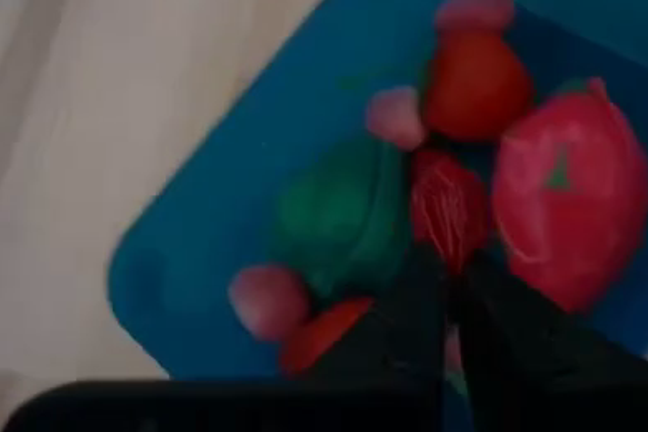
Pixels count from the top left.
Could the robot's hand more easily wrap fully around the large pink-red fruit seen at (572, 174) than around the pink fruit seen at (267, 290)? No
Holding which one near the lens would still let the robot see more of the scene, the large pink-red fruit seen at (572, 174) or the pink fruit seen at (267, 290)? The pink fruit
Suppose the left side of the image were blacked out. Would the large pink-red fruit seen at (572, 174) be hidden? No
